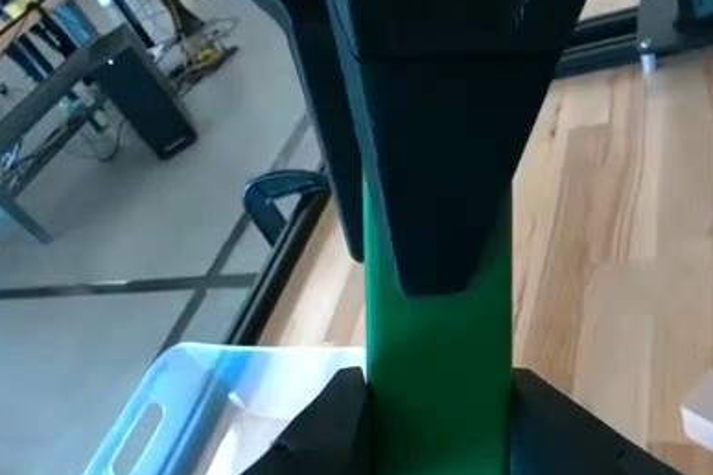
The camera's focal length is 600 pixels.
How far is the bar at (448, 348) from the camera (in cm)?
9.6
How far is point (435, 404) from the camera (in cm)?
9.8
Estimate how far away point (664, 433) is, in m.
0.331
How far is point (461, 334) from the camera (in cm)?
9.7
